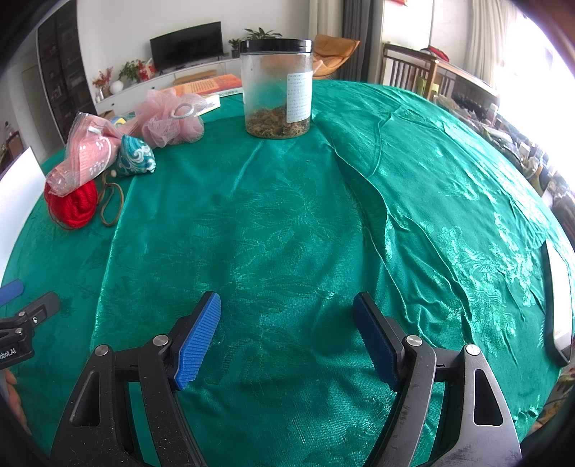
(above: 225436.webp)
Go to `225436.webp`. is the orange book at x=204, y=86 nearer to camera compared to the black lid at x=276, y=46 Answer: No.
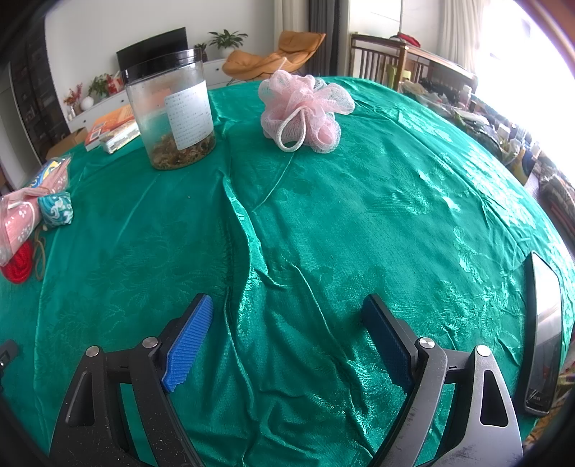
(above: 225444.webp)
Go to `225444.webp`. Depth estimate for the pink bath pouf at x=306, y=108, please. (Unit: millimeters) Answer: About 181 mm.
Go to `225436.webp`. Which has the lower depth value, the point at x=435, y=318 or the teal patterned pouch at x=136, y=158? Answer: The point at x=435, y=318.
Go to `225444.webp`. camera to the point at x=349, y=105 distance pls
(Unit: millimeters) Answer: About 198 mm.
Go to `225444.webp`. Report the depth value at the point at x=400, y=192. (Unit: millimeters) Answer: About 175 mm.
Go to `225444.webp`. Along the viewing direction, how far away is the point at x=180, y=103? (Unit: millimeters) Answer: About 159 mm.
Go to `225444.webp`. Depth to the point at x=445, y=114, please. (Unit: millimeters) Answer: About 514 mm.
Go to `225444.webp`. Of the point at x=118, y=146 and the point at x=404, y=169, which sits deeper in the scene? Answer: The point at x=118, y=146.
